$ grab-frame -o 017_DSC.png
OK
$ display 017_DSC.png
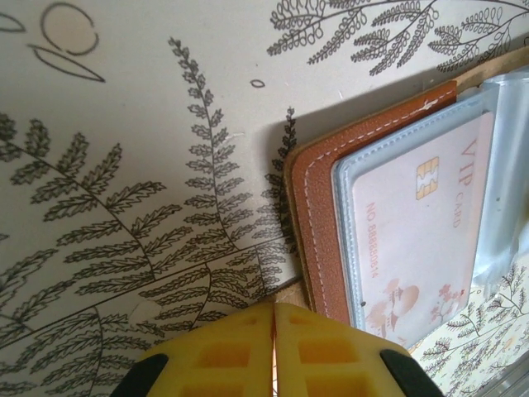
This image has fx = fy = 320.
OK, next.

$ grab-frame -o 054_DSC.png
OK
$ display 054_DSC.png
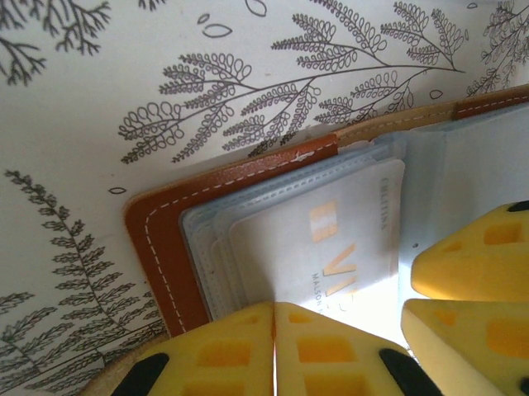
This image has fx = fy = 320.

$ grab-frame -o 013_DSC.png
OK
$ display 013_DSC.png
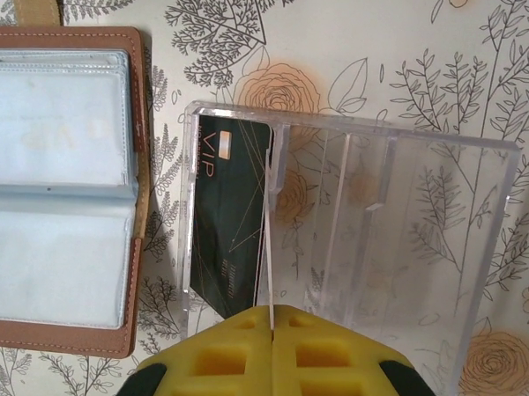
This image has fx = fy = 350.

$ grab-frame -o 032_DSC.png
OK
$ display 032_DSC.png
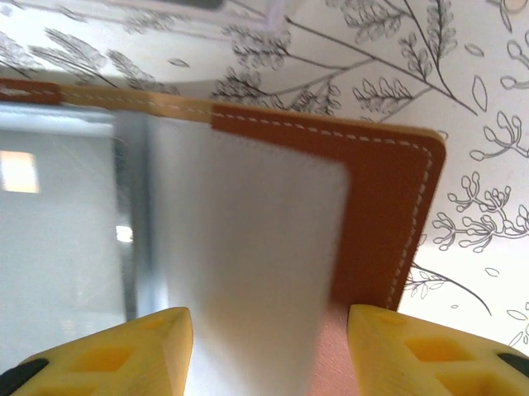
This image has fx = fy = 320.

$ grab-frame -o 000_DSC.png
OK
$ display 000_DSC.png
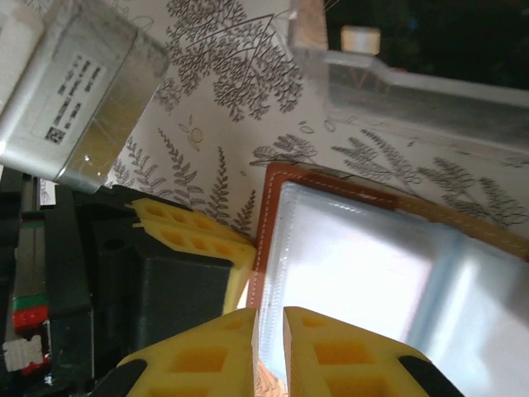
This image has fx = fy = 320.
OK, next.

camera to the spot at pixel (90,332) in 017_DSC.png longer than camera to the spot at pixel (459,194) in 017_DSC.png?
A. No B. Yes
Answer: A
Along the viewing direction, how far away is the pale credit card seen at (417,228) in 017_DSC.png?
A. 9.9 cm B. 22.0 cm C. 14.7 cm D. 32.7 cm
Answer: A
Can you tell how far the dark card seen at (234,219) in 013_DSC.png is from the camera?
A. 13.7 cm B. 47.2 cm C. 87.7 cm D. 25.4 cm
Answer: A
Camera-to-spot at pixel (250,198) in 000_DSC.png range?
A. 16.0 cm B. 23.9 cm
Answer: A
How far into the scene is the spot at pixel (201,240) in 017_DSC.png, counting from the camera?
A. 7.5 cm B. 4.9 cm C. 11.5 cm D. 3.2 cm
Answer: A
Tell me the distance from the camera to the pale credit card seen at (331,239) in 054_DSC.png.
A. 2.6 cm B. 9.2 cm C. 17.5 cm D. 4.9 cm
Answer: B
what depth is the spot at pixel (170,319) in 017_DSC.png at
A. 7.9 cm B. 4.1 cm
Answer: A
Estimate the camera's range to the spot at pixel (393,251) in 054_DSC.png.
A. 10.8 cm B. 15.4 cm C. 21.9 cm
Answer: A
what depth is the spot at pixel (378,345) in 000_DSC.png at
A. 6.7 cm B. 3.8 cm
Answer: A
